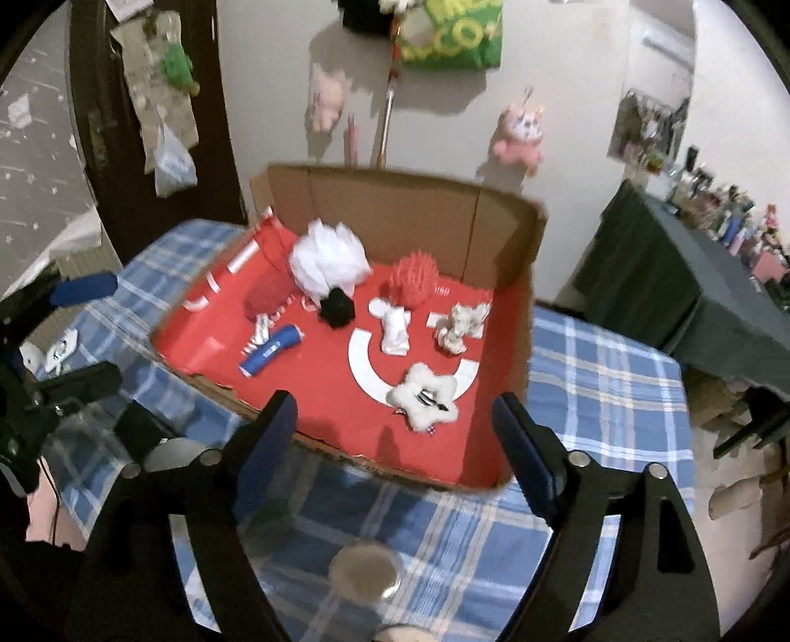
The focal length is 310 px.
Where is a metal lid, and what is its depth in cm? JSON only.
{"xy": [365, 567], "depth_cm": 12.3}
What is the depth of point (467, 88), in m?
0.832
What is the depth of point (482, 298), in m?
0.375
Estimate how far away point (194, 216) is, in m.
1.252
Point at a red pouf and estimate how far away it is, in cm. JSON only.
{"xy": [412, 284], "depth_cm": 32.0}
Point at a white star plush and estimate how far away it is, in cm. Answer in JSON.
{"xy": [424, 389], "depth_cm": 27.0}
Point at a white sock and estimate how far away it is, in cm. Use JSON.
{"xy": [395, 331], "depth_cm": 30.9}
